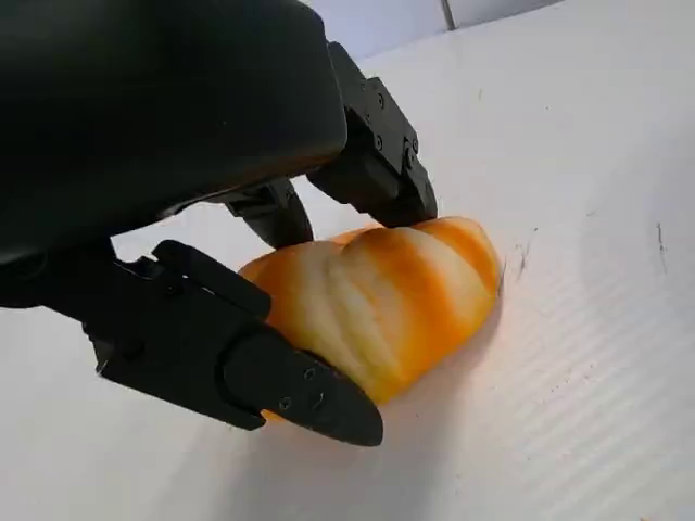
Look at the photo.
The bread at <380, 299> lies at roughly 13 centimeters from the camera.
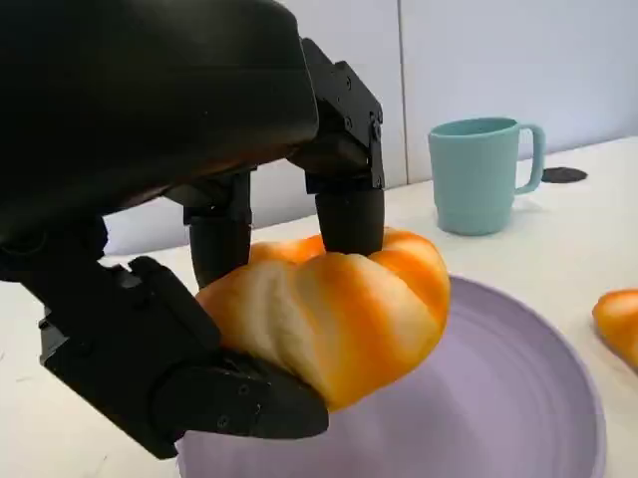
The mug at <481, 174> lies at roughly 34 centimeters from the camera.
